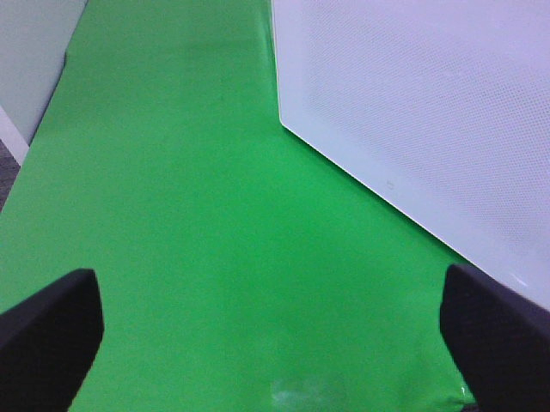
What's the depth of point [51, 120] in this frame (cm)? 62.4 centimetres
What's the distance to point [33, 173] from the camera position (cm)? 54.9 centimetres
Is it point [303, 139] or point [211, 58] that's closer to the camera? point [303, 139]
Say the depth of point [229, 282]. Report lengths in cm. 41.8 centimetres
